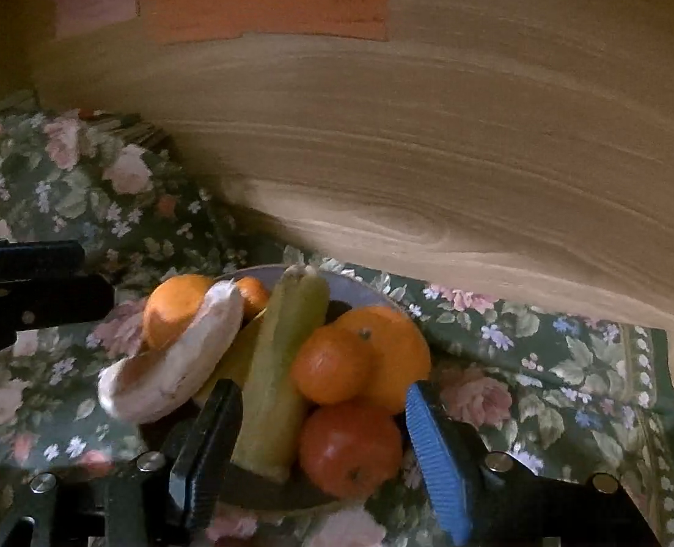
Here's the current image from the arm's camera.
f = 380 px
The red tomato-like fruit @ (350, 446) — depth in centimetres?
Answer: 15.3 cm
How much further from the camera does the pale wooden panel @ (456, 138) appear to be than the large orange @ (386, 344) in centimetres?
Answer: 6.4 cm
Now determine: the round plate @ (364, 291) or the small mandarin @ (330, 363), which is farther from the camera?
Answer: The round plate
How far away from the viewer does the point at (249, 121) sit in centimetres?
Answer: 30.5 cm
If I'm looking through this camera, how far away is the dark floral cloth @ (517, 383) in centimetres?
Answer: 24.4 cm
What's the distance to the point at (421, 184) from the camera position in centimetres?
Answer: 28.9 cm
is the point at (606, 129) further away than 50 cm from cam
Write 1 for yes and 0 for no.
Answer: 0
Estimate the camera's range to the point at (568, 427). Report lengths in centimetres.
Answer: 21.1 cm
